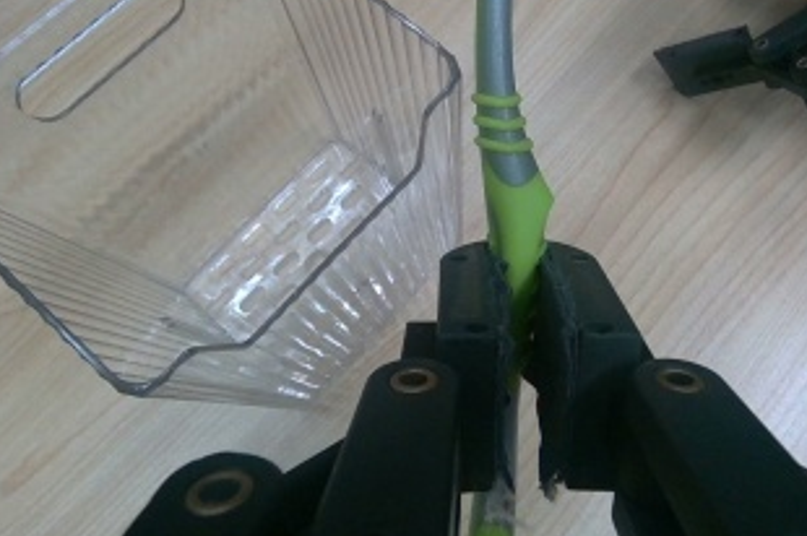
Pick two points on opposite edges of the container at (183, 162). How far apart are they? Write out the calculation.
True size: about 14.1 cm
Edges: (55, 0), (387, 326)
Size in the image = sqrt((387 - 55)^2 + (326 - 0)^2) = 465 px
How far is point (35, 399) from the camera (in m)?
0.228
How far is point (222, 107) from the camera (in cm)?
19.8
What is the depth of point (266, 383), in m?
0.170
